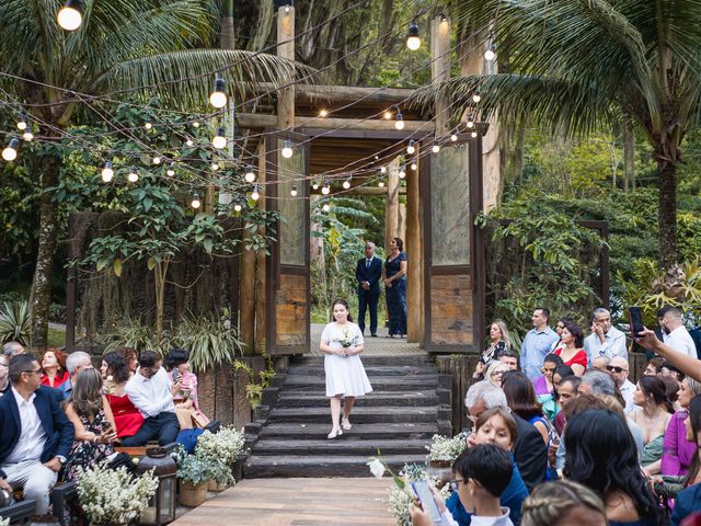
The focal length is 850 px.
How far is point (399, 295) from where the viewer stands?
1544 centimetres

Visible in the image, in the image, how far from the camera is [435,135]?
12.5 meters

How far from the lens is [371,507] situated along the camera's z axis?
8055 millimetres

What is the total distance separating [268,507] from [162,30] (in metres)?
7.26

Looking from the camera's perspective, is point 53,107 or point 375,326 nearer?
point 53,107

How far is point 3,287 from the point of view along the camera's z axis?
16.2 m

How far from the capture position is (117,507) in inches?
255

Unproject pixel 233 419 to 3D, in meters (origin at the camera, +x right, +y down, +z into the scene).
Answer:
(-1.56, 2.09, 11.34)

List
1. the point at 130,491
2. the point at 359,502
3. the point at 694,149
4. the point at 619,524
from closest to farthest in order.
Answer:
the point at 619,524
the point at 130,491
the point at 359,502
the point at 694,149

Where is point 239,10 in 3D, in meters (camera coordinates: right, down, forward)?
(-2.56, -5.82, 19.48)

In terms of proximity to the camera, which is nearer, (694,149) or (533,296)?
(533,296)

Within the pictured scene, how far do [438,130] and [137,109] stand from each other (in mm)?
4378

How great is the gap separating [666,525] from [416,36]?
4682 millimetres

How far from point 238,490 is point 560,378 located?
4159mm

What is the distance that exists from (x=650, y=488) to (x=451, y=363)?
8294 millimetres

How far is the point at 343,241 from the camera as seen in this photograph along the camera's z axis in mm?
24562

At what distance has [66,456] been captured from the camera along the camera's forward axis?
256 inches

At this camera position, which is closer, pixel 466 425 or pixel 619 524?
pixel 619 524

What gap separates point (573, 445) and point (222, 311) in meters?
8.97

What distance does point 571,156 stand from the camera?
23.2 metres

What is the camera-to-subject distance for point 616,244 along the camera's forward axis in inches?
632

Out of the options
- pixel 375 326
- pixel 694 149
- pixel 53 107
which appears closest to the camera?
pixel 53 107

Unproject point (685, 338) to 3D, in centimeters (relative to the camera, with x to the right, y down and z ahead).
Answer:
(280, 63, 707)
